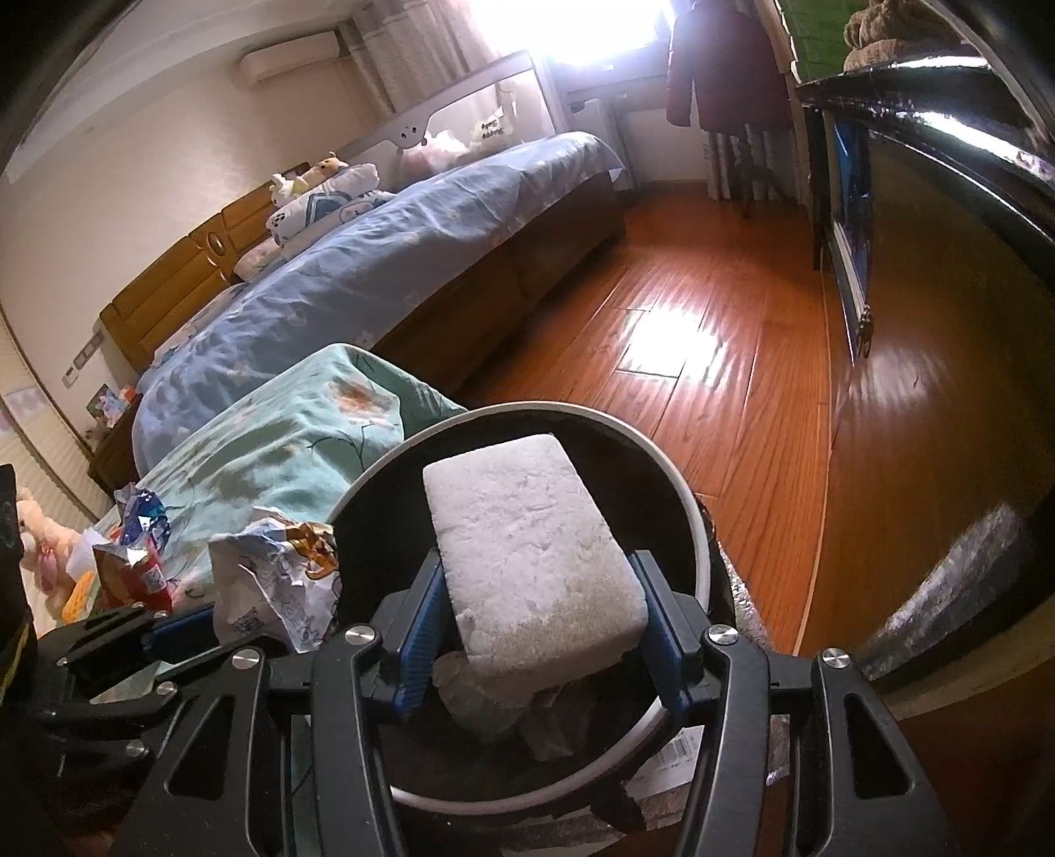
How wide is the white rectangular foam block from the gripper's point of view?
About 46 millimeters

